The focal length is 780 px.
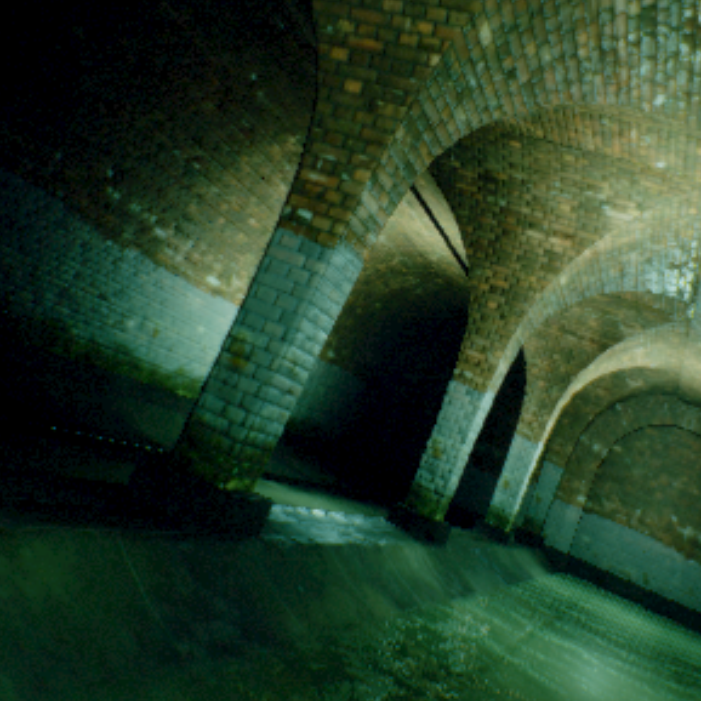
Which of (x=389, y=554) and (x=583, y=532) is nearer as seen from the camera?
(x=389, y=554)

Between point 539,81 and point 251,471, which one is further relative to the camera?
point 539,81

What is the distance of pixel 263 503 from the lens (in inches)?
201

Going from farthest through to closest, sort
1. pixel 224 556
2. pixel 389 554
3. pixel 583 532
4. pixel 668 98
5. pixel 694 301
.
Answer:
pixel 583 532, pixel 694 301, pixel 389 554, pixel 668 98, pixel 224 556

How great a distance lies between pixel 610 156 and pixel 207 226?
248 inches

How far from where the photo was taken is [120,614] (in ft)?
11.2

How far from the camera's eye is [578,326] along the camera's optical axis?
13317 mm

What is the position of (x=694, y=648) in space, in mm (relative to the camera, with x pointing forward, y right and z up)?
(13554, 5973, -5052)

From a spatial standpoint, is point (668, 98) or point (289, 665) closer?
point (289, 665)

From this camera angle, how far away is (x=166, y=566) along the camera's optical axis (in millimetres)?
3945

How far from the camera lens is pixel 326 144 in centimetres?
504

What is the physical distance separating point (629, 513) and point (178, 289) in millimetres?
11842

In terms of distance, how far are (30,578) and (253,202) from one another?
9.43 meters

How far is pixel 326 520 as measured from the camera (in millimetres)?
7299

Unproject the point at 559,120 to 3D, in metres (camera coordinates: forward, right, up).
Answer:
(7.35, 2.09, 2.32)

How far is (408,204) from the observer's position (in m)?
11.9

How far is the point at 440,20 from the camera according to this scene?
4606 mm

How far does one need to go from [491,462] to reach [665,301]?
8732 mm

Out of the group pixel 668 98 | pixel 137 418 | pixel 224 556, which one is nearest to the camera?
pixel 224 556

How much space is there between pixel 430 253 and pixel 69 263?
261 inches

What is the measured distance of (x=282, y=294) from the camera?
4955 mm

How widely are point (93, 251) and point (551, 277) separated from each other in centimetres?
574

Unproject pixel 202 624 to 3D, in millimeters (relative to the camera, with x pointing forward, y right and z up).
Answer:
(3840, -652, -1218)
